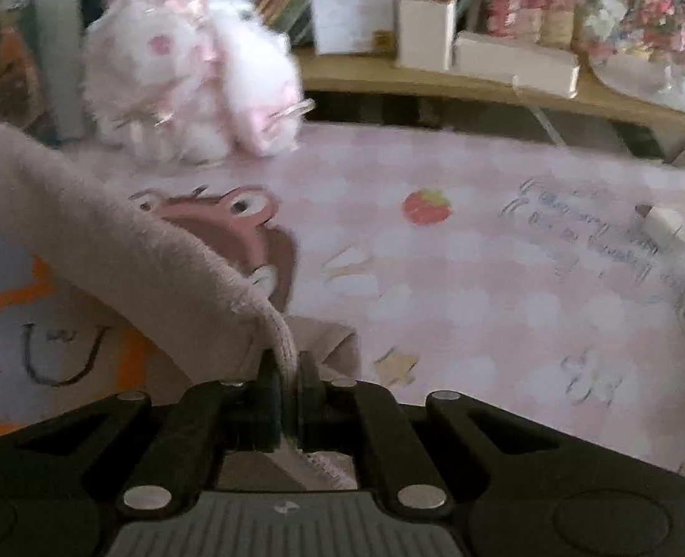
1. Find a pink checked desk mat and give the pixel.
x=487, y=271
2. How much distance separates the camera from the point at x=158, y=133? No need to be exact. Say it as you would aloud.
Fifteen inches.
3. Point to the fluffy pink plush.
x=193, y=77
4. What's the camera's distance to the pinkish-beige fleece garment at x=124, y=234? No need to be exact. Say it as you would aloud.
Six inches.
